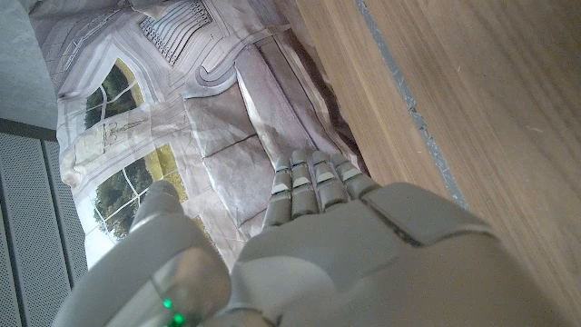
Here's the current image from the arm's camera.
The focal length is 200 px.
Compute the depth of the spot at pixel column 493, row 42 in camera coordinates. Its depth is about 14 centimetres.
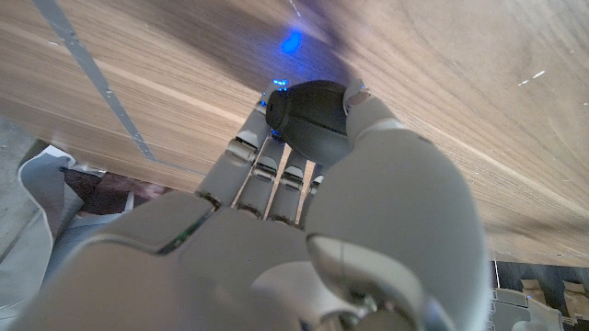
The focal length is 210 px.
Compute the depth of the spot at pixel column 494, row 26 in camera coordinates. Its depth is about 11 centimetres.
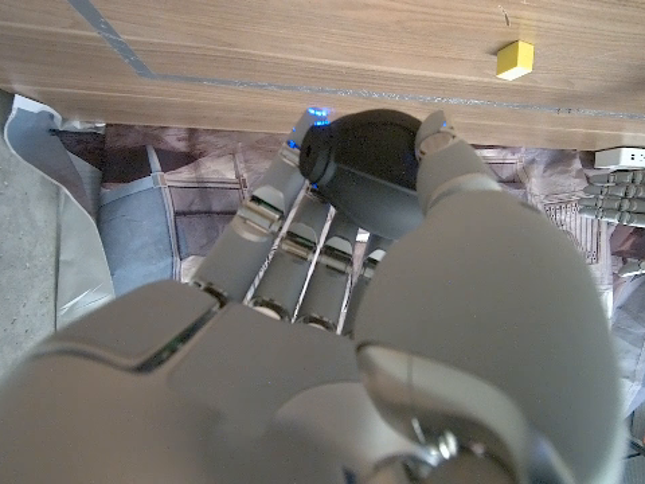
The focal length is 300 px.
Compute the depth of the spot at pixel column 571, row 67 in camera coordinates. Its depth is about 36 centimetres.
